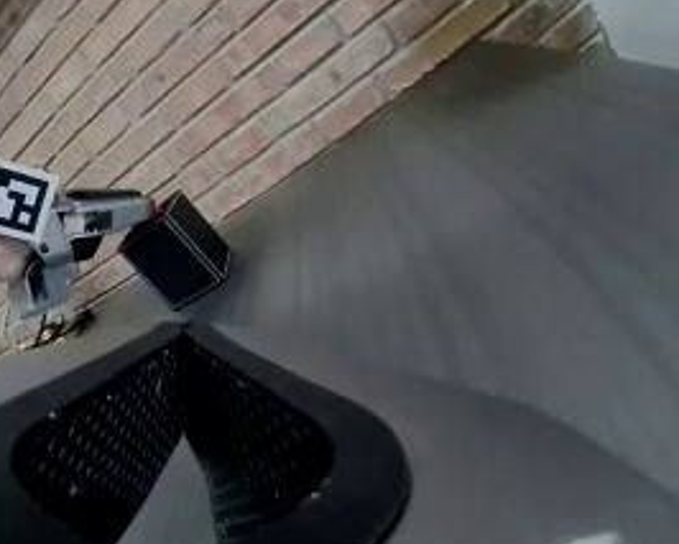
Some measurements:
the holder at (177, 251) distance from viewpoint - 17 in.
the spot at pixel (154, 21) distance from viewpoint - 18 in.
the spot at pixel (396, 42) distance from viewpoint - 20 in.
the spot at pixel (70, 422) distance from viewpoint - 3 in.
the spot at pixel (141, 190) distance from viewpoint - 24 in.
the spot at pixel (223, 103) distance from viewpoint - 22 in.
